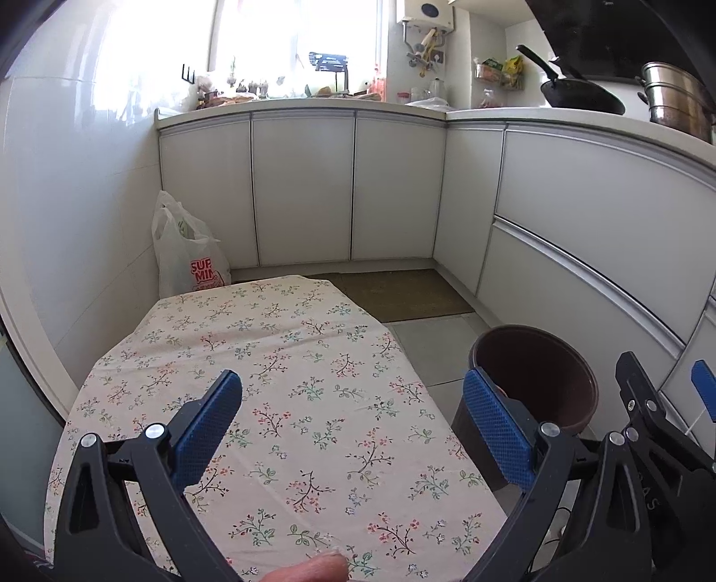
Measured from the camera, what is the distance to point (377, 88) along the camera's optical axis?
130.8 cm

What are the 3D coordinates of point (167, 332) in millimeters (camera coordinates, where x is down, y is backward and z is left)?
(75, -469, 379)

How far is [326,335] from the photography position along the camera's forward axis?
49.2 centimetres

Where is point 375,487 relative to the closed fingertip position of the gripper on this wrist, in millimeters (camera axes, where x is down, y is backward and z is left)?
(180, -125, -26)

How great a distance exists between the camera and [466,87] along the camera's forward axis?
3.666 ft

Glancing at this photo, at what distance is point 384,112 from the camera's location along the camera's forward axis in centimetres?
91.6

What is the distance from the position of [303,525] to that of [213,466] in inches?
5.15

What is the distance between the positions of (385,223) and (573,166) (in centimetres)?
81.5

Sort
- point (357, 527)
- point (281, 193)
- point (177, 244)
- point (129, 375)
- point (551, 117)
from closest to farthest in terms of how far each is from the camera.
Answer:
point (357, 527), point (129, 375), point (551, 117), point (177, 244), point (281, 193)

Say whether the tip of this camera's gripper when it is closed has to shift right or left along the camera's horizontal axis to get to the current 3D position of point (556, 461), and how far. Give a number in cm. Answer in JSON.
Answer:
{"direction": "right", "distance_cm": 5.3}

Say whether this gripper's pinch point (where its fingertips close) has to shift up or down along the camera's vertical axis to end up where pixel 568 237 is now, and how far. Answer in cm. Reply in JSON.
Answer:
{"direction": "up", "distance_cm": 18.1}

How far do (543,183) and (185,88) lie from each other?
156.2 centimetres

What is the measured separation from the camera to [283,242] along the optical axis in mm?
1118

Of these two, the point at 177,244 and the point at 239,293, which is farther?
the point at 177,244

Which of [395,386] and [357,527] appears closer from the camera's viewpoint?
[357,527]

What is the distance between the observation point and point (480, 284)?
93.9 cm

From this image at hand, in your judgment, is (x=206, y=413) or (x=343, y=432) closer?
(x=206, y=413)

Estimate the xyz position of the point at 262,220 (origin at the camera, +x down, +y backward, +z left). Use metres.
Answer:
(-0.307, -1.049, 0.366)

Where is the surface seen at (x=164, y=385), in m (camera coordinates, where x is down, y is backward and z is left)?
(0.144, -0.356, 0.305)

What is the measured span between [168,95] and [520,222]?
1.447 meters

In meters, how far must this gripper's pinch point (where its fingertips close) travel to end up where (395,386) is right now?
0.290

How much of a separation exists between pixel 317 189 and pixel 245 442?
0.957 meters

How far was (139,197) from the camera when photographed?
27.79 inches

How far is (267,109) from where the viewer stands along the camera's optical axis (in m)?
0.817

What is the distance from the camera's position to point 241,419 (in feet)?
1.069

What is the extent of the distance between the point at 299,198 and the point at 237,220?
268mm

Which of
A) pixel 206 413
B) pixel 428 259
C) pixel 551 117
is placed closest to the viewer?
pixel 206 413
